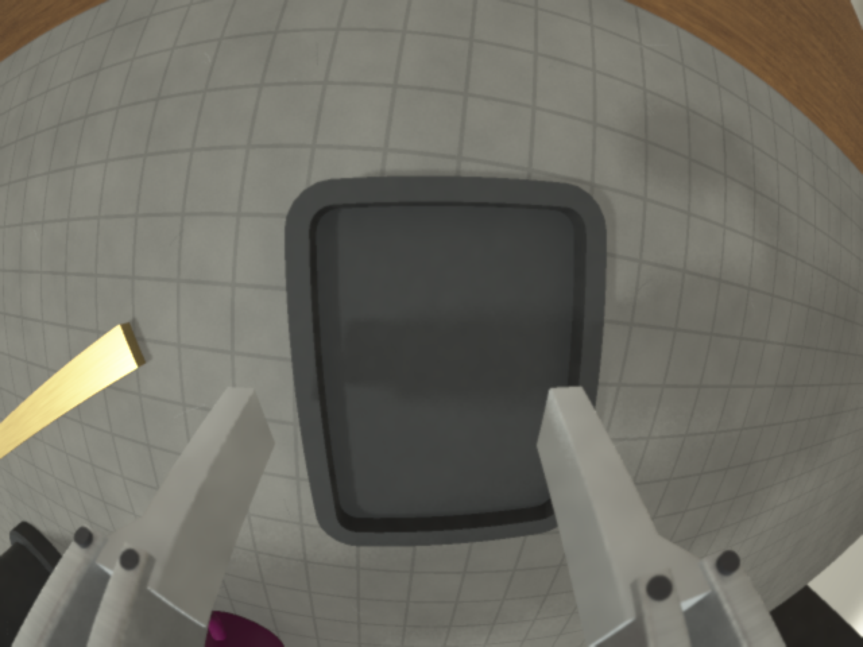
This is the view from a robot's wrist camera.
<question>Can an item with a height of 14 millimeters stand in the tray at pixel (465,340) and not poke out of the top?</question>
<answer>no</answer>
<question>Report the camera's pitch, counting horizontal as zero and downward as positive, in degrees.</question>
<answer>approx. 79°</answer>
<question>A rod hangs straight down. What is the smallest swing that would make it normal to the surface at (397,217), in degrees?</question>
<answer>approx. 0°</answer>
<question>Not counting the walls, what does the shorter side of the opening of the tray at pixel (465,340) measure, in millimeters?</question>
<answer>approx. 91 millimeters</answer>
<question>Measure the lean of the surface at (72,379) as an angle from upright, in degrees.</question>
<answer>approx. 90°</answer>
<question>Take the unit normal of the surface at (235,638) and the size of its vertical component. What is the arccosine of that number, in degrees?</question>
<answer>approx. 85°</answer>
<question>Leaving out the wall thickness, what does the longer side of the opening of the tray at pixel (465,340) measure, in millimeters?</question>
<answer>approx. 123 millimeters</answer>
